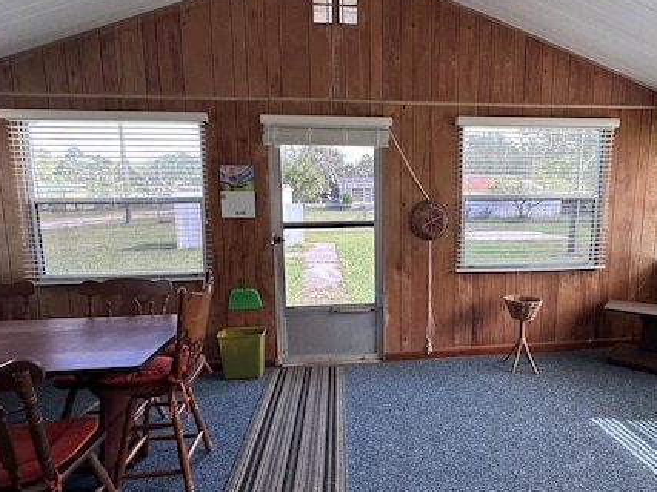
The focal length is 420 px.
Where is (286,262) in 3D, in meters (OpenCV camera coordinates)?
(-0.31, 0.13, 3.45)

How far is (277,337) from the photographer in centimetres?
350

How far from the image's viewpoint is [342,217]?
340 cm

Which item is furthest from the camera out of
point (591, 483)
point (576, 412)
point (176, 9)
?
point (176, 9)

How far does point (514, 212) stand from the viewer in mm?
3410

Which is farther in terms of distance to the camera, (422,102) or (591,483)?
(422,102)

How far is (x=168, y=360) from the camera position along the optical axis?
7.63ft

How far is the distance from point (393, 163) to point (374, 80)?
65 centimetres

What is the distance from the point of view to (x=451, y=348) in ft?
11.5

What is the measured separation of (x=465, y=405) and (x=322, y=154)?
6.93ft

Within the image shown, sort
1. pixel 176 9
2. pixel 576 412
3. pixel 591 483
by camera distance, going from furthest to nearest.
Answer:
pixel 176 9 → pixel 576 412 → pixel 591 483

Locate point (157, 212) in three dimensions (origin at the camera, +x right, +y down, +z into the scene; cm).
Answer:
(-127, -25, 338)

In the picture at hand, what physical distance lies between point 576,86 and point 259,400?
3.47 m

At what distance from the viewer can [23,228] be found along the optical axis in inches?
133

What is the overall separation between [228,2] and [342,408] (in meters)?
3.01

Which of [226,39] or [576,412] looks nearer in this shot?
[576,412]

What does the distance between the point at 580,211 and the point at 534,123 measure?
0.88m

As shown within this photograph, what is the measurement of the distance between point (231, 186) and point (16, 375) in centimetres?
213

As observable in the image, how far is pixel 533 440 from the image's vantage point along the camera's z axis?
224 cm

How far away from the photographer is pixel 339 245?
3.44 m

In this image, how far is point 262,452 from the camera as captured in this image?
7.60 feet

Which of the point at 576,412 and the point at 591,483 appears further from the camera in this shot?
the point at 576,412

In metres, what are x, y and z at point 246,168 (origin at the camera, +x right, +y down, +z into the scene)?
(-0.60, -0.59, 3.31)
